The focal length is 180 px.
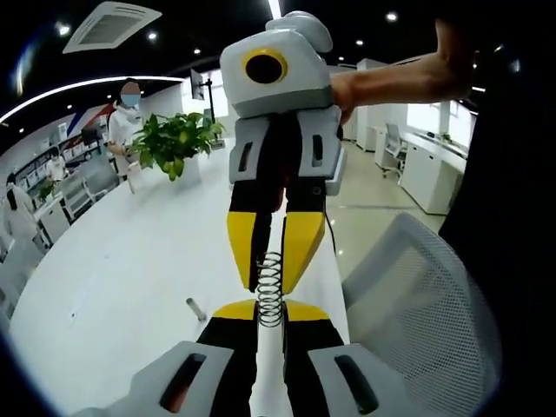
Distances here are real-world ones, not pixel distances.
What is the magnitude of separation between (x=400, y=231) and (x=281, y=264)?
209mm

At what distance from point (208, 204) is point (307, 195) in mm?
517

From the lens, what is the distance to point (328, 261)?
34.7 cm

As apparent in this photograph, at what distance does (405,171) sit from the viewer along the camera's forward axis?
2107 millimetres

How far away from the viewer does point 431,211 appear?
1675 millimetres

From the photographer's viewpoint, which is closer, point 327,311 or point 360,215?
point 327,311

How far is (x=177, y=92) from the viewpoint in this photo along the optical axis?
166.09 inches

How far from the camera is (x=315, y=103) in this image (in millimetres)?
110

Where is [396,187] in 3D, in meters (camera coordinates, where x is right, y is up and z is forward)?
(1.887, 0.456, 2.333)

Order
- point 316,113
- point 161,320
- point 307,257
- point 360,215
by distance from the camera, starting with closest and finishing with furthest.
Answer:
point 307,257 < point 316,113 < point 161,320 < point 360,215

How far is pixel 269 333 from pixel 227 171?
2.398ft

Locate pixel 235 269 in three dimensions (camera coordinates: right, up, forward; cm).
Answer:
(-7.3, -10.2, 34.2)

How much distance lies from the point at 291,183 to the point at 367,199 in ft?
7.49

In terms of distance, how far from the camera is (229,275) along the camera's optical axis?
0.33 meters

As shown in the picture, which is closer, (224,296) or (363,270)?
(363,270)

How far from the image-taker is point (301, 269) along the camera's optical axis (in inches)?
3.66

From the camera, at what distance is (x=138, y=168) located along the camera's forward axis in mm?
682
